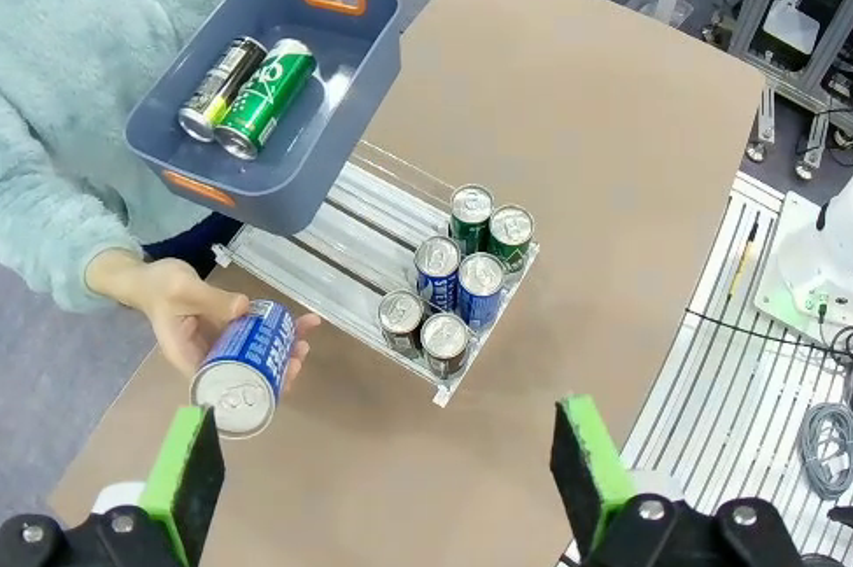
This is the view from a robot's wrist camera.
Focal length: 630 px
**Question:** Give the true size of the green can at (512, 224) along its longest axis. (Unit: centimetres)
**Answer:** 7.9 cm

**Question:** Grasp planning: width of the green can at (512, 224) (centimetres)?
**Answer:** 5.0 cm

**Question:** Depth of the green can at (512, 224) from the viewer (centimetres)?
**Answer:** 71.3 cm

